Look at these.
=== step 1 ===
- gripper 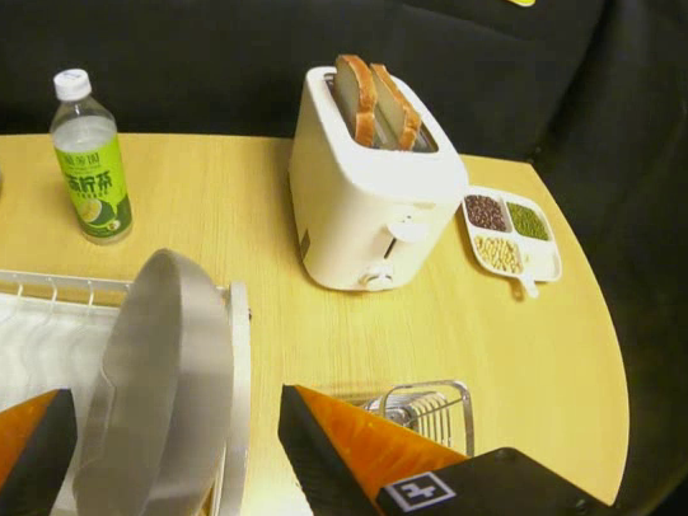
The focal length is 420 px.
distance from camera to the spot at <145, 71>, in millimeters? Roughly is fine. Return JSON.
{"value_mm": 473}
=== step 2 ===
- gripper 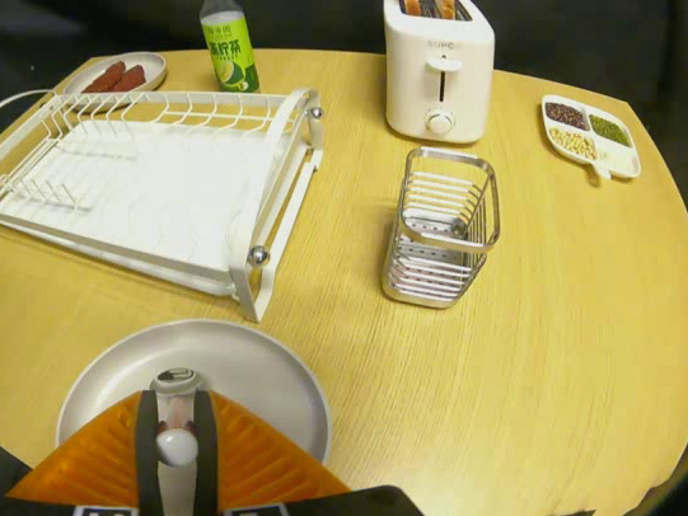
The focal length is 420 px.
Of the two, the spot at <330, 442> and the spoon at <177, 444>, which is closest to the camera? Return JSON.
{"value": "spoon at <177, 444>"}
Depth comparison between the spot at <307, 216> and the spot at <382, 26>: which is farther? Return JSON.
{"value": "spot at <382, 26>"}
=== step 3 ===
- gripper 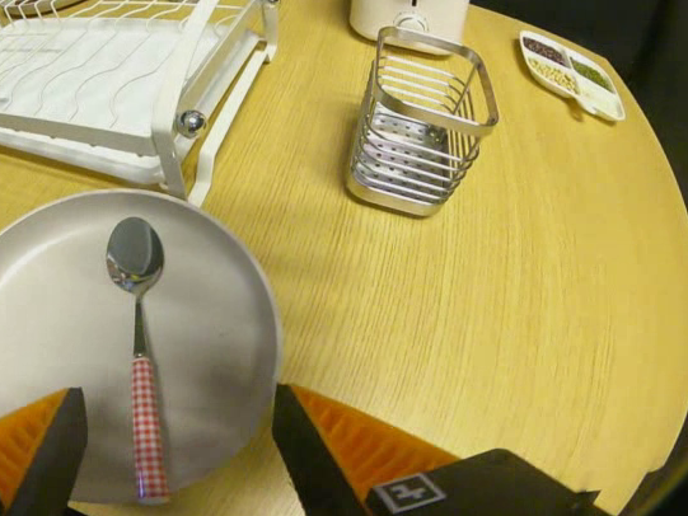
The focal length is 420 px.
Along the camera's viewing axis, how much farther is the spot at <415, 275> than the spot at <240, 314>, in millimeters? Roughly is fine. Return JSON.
{"value_mm": 52}
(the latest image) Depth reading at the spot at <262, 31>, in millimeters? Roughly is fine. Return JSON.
{"value_mm": 356}
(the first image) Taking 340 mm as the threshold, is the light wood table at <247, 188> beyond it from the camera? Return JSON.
{"value": true}
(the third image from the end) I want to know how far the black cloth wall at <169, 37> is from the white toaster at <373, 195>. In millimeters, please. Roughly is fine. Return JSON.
{"value_mm": 381}
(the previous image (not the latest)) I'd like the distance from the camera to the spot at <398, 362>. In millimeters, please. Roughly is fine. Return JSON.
{"value_mm": 310}
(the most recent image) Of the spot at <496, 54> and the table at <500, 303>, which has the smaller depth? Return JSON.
{"value": "table at <500, 303>"}
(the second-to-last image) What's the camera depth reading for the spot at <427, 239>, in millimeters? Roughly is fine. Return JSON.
{"value_mm": 265}
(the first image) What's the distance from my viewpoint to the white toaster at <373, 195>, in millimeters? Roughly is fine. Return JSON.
{"value_mm": 315}
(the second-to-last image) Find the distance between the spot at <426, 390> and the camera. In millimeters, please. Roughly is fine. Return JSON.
{"value_mm": 296}
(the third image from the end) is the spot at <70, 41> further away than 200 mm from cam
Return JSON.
{"value": true}
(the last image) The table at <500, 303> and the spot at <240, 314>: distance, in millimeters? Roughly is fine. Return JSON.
{"value_mm": 166}
